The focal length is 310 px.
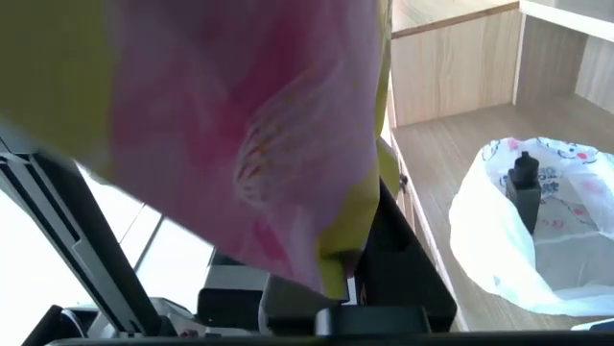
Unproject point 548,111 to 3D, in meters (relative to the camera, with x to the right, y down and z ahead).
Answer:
(0.589, -0.150, 0.741)

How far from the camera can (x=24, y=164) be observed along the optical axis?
24.2 cm

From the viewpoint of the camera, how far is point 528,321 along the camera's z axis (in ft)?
1.333

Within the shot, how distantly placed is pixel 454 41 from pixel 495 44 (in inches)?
3.81

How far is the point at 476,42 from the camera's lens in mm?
735

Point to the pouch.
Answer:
(240,125)

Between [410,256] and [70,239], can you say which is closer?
[410,256]

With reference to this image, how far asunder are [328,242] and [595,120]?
872mm

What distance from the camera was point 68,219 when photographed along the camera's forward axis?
0.266 metres

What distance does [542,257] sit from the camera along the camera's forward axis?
472 millimetres

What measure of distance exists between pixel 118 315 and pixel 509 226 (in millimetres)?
467

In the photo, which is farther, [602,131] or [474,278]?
[602,131]

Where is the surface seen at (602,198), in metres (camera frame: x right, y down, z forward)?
(0.467, 0.038, 0.481)

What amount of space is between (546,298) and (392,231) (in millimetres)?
402

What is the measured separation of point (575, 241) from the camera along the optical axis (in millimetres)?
476

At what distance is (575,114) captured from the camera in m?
0.705

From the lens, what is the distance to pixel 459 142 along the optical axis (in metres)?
0.740

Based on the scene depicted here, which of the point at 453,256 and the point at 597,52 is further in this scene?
the point at 597,52
